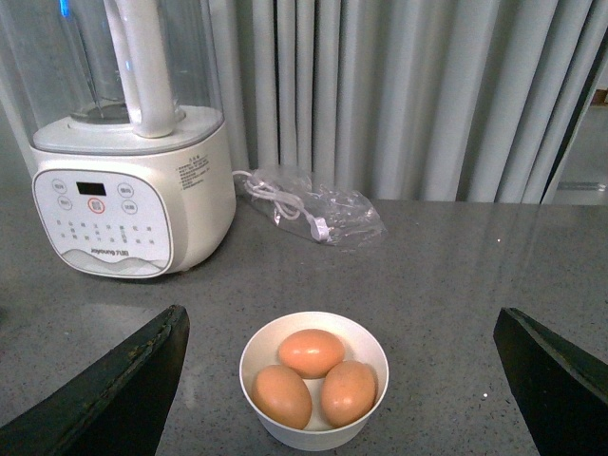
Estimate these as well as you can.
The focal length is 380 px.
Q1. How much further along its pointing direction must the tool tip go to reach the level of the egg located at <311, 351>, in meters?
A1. 0.152

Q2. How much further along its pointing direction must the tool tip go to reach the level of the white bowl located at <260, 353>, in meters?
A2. 0.153

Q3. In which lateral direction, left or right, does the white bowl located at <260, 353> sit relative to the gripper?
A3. left

